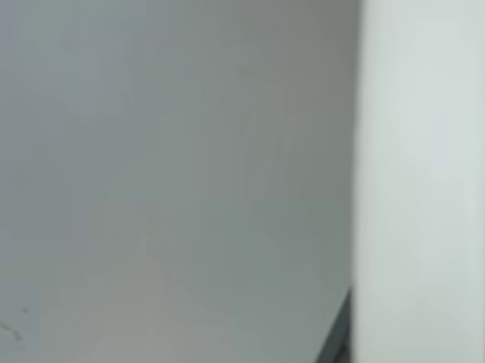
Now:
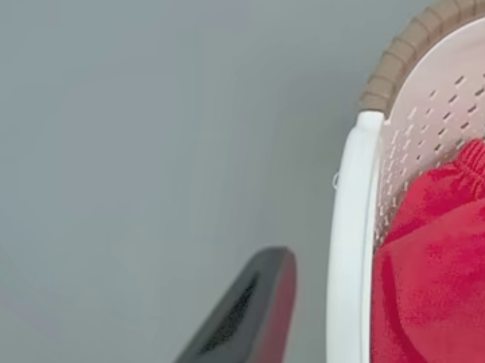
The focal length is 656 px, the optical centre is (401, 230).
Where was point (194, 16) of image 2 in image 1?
out of view
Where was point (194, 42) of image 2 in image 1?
out of view
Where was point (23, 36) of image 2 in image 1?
out of view
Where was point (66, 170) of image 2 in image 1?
out of view
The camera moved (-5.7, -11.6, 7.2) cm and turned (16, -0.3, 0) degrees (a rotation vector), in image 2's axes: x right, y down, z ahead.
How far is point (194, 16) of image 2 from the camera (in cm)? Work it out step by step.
Same point in image 1: out of view, so can't triangulate
Depth ~ 34.4 cm
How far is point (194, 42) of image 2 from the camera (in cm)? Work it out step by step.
Same point in image 1: out of view, so can't triangulate
Depth ~ 34.1 cm
